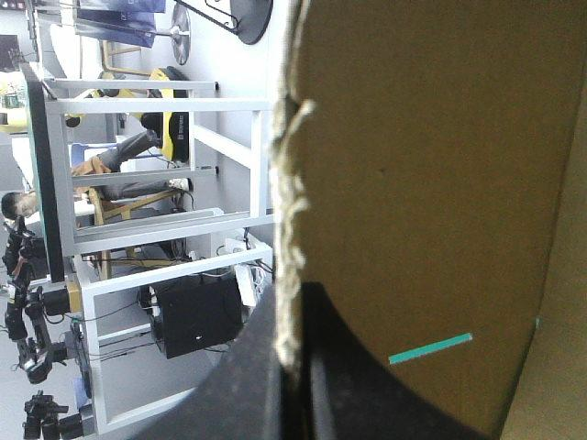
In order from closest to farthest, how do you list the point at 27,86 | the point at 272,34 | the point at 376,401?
the point at 376,401 < the point at 27,86 < the point at 272,34

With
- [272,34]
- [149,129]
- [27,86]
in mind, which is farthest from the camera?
[149,129]

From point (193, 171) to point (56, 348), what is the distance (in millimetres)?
1381

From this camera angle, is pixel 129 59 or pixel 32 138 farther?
pixel 129 59

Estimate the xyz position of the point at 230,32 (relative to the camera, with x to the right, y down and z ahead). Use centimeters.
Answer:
(-33.1, -92.1, 253.8)

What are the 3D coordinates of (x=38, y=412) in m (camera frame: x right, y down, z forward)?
(-1.032, 0.884, 1.883)

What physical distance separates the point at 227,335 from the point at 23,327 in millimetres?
917

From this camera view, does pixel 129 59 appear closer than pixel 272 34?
No

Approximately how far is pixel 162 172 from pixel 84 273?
1.413m

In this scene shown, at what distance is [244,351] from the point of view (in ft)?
0.276

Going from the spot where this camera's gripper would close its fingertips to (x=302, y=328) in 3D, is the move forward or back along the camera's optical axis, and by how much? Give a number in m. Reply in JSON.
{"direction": "back", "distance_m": 0.026}

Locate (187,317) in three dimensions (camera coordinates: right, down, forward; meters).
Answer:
(-0.491, 0.576, 2.177)

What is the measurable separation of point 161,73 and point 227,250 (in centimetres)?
161.6

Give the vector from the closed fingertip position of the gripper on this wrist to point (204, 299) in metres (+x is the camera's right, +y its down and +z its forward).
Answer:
(-0.420, 0.465, 2.090)

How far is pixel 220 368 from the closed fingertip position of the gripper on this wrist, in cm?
4.3

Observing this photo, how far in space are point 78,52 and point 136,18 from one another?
3.657 ft

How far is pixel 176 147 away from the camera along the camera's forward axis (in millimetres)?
3268

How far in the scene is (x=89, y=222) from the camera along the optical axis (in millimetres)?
3236

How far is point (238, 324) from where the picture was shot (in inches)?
91.91

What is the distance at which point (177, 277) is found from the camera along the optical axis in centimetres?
217.0

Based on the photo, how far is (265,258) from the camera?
224.7 centimetres

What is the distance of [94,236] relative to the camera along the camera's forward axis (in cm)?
188.3

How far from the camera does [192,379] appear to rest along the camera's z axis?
272.3 centimetres

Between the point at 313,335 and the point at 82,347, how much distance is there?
214.9 cm

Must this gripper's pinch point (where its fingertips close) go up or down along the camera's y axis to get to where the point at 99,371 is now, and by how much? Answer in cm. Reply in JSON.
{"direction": "down", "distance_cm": 70.0}

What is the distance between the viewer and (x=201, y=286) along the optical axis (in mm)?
2188

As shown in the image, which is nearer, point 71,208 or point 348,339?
point 348,339
